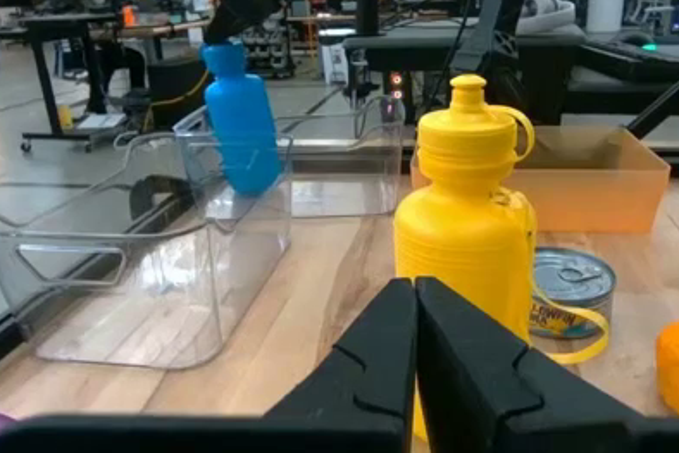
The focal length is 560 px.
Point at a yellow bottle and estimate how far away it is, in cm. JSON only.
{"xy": [466, 221], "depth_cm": 26.0}
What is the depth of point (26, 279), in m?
0.364
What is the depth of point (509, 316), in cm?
27.3
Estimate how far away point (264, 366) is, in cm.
38.4
